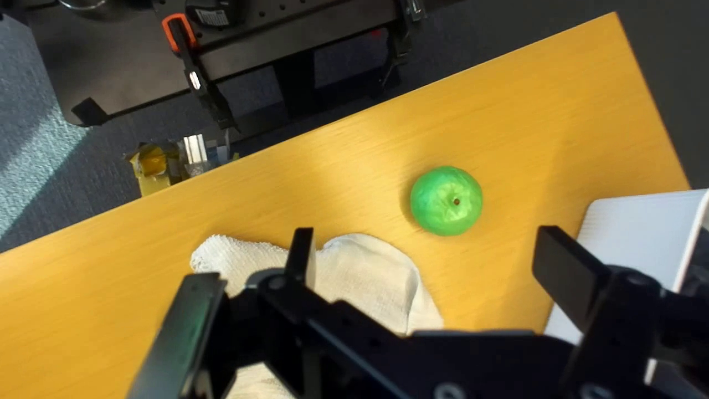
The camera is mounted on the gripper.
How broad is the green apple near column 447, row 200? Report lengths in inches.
Something like 3.1 inches.

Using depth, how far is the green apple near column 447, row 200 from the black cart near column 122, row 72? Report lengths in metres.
It comes to 0.398 metres.

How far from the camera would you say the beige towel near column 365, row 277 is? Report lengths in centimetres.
47.0 centimetres.

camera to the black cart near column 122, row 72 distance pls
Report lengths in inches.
About 18.5 inches.

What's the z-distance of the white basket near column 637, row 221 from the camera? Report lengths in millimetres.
About 425 millimetres.

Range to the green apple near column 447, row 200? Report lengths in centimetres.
Estimated at 43.1 centimetres.

